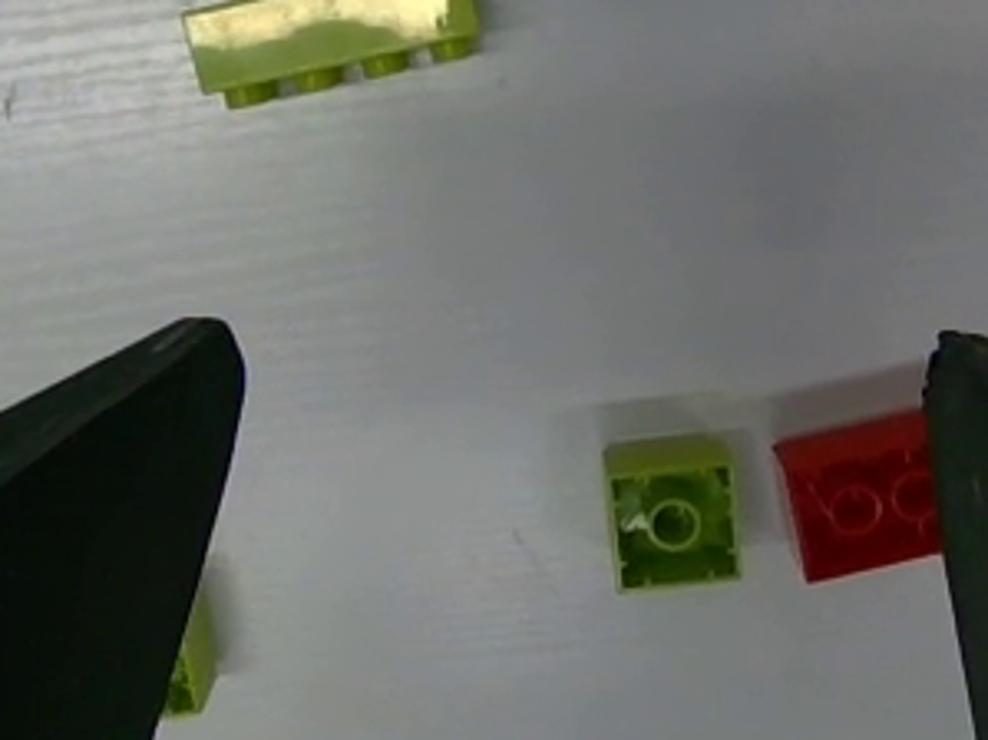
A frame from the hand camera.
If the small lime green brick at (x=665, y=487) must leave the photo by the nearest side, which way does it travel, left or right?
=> Right.
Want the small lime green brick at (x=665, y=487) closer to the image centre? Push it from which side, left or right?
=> Right.
